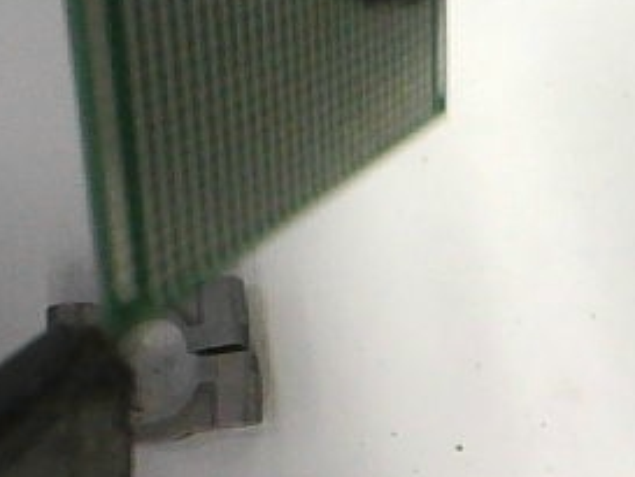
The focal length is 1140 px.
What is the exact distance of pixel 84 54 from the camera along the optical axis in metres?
0.112

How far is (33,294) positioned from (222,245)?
0.209m

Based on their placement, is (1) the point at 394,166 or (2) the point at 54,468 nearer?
(2) the point at 54,468

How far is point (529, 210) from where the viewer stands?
0.308 metres

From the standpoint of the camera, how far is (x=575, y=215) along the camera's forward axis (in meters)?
0.305

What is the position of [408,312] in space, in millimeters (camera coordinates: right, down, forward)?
(24, 20, 310)

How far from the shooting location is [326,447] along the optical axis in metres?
0.308

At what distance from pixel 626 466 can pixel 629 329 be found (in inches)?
1.37

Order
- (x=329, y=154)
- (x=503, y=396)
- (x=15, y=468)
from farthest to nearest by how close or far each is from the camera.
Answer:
(x=503, y=396), (x=329, y=154), (x=15, y=468)

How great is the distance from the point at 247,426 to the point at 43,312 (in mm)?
69

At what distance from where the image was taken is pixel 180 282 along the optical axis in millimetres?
131

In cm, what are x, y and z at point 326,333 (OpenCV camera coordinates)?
(0.3, 2.6, 31.4)

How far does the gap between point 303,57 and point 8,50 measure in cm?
23.1

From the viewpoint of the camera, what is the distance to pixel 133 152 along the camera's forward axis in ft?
0.390

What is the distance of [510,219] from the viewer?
1.014 feet

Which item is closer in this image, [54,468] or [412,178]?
[54,468]

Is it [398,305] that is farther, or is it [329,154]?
[398,305]

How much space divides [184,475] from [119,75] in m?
0.215

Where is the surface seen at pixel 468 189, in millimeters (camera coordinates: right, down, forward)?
(42, -13, 313)

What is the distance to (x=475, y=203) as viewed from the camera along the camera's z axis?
0.312m

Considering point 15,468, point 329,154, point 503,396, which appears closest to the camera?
point 15,468

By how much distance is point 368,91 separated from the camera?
156mm

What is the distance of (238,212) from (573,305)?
0.597 ft
